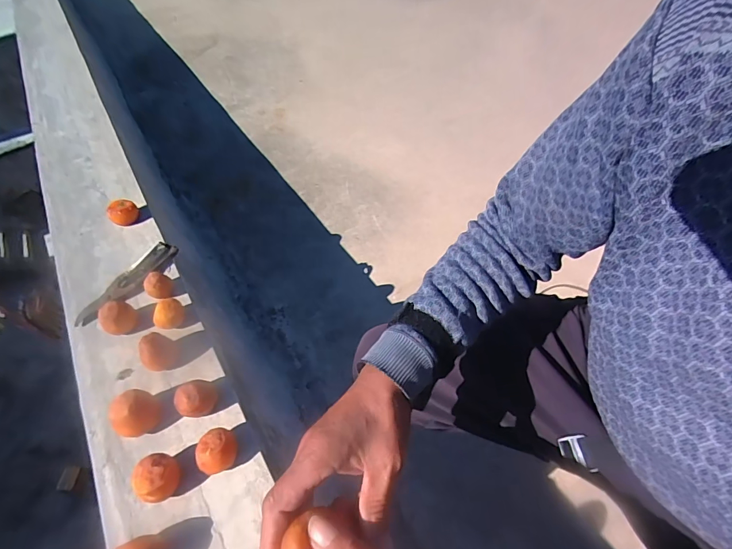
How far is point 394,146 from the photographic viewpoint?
4.673ft

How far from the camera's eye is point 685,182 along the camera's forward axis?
227 millimetres

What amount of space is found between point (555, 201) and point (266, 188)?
1.144 metres

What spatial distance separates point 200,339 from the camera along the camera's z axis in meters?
0.601

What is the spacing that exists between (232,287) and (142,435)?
0.556 metres

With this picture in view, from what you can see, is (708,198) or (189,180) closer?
(708,198)

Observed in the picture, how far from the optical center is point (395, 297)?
99.8 cm

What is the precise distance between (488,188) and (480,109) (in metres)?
0.670

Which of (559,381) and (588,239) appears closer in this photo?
(588,239)

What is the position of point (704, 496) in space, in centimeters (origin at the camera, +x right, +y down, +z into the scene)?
(23.7, 15.5, 26.7)

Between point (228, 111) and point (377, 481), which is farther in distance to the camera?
point (228, 111)

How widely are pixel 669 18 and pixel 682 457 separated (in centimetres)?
28.7

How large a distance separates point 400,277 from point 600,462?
67.0 cm

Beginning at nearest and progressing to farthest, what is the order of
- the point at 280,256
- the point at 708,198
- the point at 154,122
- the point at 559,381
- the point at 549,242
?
the point at 708,198 < the point at 549,242 < the point at 559,381 < the point at 280,256 < the point at 154,122

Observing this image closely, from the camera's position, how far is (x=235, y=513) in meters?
0.449

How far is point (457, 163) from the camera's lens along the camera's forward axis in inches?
53.40

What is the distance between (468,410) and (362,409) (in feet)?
0.796

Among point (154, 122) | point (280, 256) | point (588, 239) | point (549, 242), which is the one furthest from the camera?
point (154, 122)

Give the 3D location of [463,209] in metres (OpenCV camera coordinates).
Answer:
(0.299, -0.198, 1.170)

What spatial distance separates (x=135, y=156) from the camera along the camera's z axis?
1253 mm

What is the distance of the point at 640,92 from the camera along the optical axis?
227 millimetres

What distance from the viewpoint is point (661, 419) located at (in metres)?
0.286

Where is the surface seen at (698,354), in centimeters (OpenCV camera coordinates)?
(20.1, 4.8, 23.0)
